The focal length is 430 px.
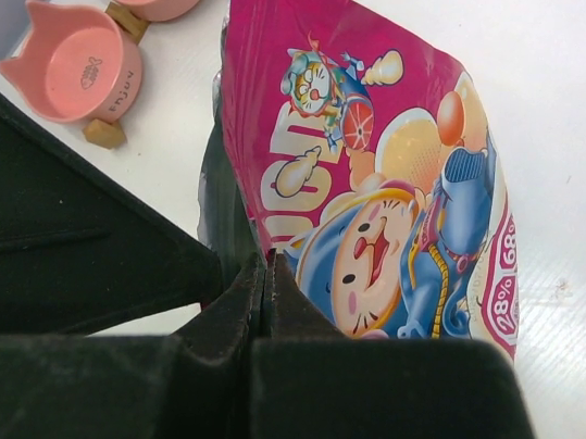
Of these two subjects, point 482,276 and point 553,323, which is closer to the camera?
point 482,276

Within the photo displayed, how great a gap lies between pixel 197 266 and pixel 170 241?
0.01 meters

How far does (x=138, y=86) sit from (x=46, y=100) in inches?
4.27

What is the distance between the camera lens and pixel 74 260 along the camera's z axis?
98mm

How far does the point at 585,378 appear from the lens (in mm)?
353

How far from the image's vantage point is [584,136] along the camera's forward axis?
1.203 ft

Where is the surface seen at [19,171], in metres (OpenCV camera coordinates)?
(-0.059, -0.010, 0.090)

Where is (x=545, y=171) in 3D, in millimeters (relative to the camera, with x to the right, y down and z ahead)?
(220, -42, 372)

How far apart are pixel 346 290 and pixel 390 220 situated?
4.1 centimetres

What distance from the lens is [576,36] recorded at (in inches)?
14.74

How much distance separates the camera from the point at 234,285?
0.367ft

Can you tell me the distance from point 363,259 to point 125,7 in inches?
15.86

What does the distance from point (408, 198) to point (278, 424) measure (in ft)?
0.62

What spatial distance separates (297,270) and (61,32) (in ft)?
1.49

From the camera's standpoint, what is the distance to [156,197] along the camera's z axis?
0.46 metres

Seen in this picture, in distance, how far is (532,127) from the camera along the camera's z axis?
1.235 feet

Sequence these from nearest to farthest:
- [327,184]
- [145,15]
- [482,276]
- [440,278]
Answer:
1. [327,184]
2. [440,278]
3. [482,276]
4. [145,15]

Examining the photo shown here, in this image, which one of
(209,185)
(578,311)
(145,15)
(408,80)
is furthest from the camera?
(145,15)

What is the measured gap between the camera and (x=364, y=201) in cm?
18.8

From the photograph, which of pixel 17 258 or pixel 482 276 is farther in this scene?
pixel 482 276

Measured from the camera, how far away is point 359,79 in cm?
17.2

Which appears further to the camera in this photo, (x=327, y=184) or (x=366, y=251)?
(x=366, y=251)

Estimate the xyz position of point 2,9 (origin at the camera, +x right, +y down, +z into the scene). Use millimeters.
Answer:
(-365, -264, 517)
